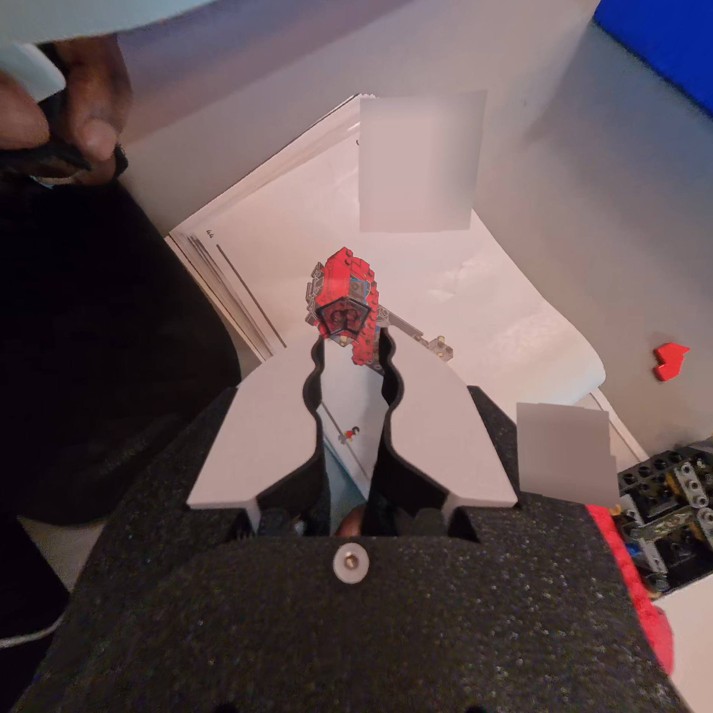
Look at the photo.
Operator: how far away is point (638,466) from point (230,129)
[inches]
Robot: 10.5 inches
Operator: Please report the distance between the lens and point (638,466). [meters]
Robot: 0.143 meters
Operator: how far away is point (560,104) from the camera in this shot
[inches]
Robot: 6.4 inches
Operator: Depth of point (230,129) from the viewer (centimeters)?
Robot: 15.9 centimeters
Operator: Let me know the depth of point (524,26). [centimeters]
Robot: 16.3 centimeters
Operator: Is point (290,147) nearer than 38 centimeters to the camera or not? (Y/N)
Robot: Y
